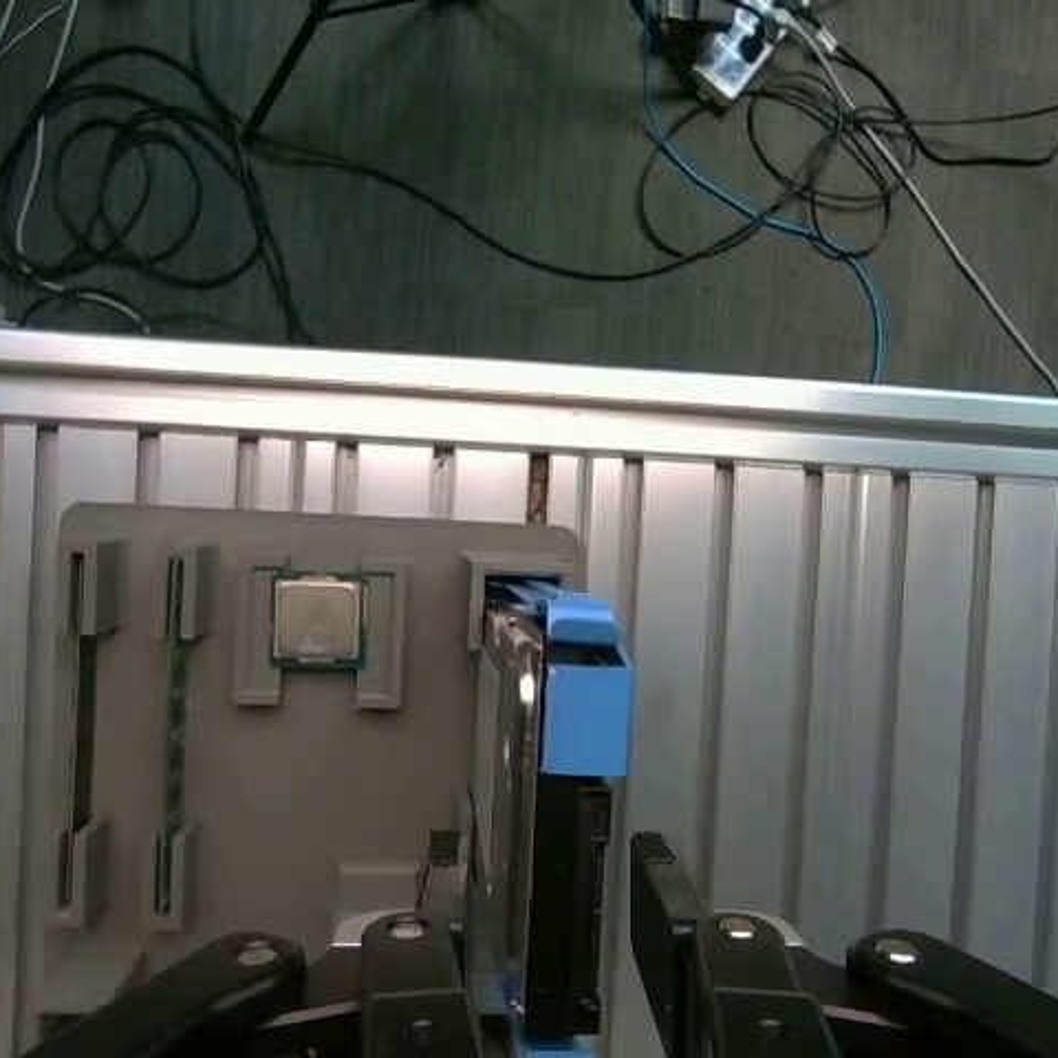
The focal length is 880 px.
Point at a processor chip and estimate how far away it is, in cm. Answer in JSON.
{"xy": [318, 611], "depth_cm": 33.8}
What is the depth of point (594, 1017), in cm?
21.1
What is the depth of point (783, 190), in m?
1.257
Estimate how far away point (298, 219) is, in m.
1.188
